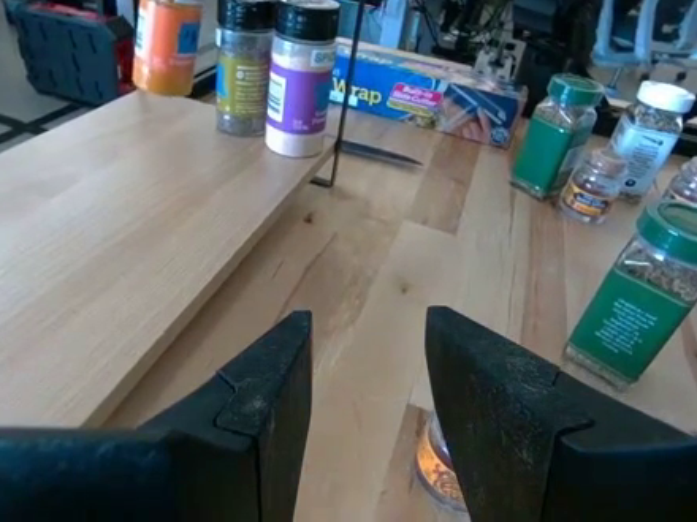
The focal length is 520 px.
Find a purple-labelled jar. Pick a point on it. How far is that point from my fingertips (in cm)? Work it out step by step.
Where the fingertips would meet: pixel (364, 332), depth ≈ 11.0 cm
Purple-labelled jar: pixel (301, 56), depth ≈ 36.1 cm
Forward = object depth − fingertip depth = 36.1 − 11.0 = 25.1 cm
Right of the fingertips ≈ -2.1 cm
Down from the fingertips ≈ -15.0 cm
Distance = √(forward² + right² + down²) = √(25.1² + (-2.1)² + (-15.0)²) = 29.3 cm
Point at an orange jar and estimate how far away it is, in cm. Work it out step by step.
Position in the image: (170, 30)
Edges: (137, 21), (200, 25)
Size in pixels = √((200 − 137)² + (25 − 21)²) = 63 px
Actual size ≈ 4.6 cm
Distance = focal length × actual size / size in pixels = 520 × 4.6 / 63 = 38.0 cm
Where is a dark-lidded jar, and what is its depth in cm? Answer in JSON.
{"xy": [243, 49], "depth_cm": 38.3}
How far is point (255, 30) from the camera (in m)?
0.377
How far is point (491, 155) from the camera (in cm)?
55.2
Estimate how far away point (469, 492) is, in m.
0.083
